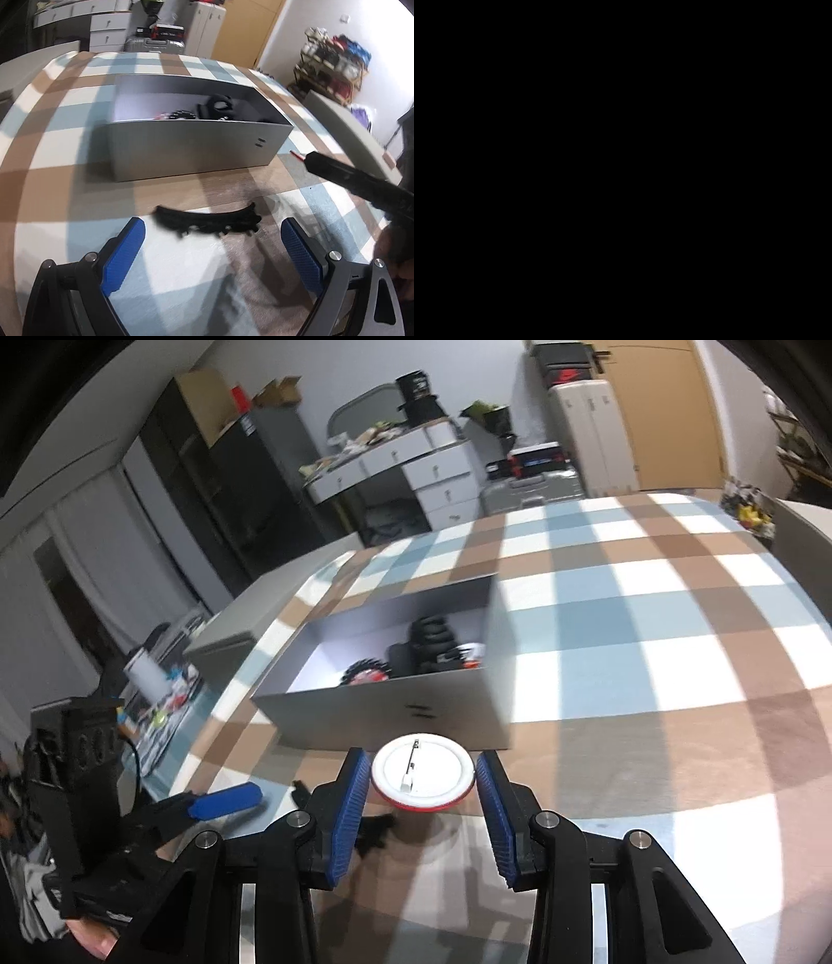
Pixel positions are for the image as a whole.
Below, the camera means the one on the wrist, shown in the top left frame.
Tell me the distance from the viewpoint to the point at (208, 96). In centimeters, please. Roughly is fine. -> 22 centimeters
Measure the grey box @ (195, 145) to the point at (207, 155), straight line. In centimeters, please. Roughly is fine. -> 2 centimeters
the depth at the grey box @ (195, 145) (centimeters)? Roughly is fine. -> 15 centimeters
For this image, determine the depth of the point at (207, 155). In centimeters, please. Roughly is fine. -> 16 centimeters
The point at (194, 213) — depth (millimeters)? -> 135 millimeters
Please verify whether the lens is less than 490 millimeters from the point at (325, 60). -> nope
